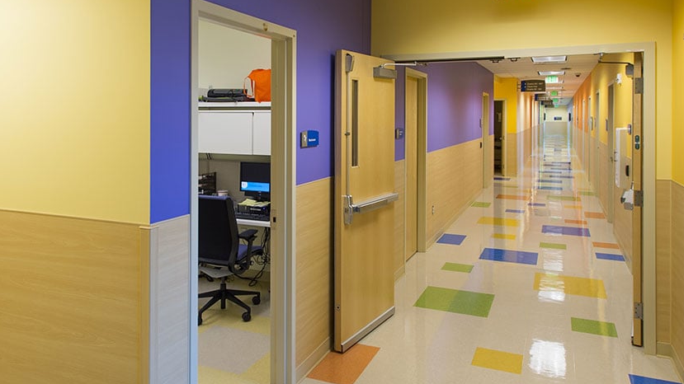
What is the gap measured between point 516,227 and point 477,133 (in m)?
3.62

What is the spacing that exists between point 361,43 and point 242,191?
1.99m

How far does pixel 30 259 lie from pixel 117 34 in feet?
3.26

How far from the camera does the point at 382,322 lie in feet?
15.3

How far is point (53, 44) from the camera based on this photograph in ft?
7.68

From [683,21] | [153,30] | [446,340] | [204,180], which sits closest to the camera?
[153,30]

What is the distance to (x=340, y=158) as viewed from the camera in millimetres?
3927

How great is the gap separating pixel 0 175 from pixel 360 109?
2319 mm

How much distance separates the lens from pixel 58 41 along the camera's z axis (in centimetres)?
233

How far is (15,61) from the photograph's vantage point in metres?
2.42

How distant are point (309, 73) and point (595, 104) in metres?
10.2

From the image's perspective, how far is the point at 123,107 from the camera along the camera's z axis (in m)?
2.22

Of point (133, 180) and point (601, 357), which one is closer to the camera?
point (133, 180)

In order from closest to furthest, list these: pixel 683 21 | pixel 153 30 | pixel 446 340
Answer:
pixel 153 30
pixel 683 21
pixel 446 340

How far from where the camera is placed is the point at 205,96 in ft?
18.1

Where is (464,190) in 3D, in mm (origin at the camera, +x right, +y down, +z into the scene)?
(2157, -12, 10678)

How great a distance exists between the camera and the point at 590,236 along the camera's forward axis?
826 cm

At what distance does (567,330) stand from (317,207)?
2245 millimetres

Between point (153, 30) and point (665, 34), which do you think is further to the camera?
point (665, 34)

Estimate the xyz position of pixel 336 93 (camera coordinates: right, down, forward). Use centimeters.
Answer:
(-4, -64, 395)

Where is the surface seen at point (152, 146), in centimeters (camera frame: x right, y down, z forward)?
(-71, -17, 220)

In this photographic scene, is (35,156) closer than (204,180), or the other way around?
(35,156)

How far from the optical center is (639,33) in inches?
162
